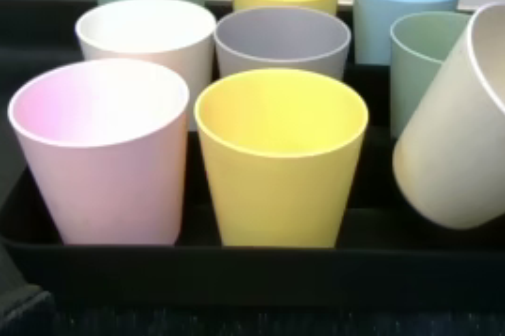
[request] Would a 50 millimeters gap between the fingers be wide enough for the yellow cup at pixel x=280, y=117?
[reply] no
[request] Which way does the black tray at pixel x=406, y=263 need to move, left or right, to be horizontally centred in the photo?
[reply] left
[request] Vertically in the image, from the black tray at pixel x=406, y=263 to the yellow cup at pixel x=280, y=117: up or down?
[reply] up
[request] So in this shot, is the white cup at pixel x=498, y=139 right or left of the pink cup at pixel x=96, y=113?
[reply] right
